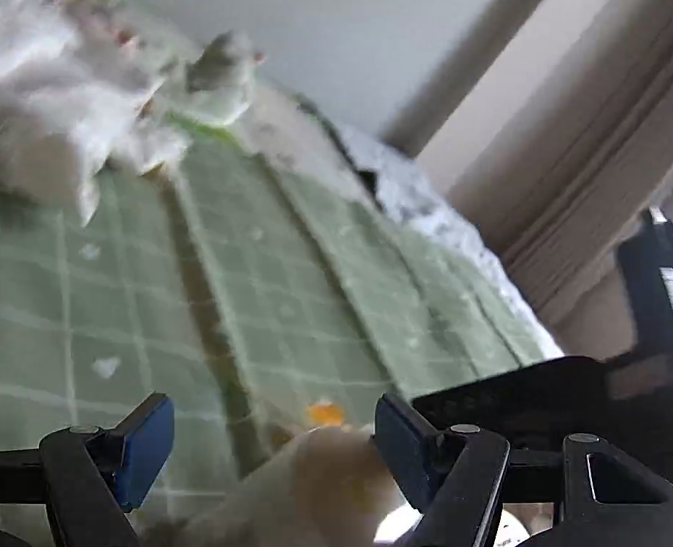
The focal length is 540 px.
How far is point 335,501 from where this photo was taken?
0.656 ft

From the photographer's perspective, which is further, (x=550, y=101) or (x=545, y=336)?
(x=550, y=101)

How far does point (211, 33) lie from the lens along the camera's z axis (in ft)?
4.12

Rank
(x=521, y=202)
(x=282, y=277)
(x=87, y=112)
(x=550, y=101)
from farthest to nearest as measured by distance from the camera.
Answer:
(x=521, y=202) → (x=550, y=101) → (x=282, y=277) → (x=87, y=112)

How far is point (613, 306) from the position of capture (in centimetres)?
182.5

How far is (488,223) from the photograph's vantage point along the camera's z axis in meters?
2.09

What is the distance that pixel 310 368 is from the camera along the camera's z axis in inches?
17.24

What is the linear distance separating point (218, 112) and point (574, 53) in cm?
149.3

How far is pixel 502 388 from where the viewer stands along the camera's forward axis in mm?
213

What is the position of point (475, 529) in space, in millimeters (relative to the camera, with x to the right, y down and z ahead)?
(20, 35, 68)

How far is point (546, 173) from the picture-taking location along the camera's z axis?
6.696 ft

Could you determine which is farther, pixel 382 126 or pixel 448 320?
pixel 382 126

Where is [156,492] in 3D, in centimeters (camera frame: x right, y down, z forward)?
(-9.2, 11.5, 25.7)

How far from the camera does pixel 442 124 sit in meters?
1.62

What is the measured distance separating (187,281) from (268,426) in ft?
0.43

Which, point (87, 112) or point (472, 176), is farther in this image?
point (472, 176)

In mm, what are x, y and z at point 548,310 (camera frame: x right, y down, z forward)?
(790, 133, 1914)

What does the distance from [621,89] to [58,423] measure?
2.20 meters

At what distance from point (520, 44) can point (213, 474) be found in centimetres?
160.9

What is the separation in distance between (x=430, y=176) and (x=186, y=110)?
1191 millimetres

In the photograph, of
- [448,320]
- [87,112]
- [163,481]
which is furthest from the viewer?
[448,320]

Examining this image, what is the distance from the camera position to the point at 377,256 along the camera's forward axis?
2.425 feet

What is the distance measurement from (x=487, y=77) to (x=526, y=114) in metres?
0.32
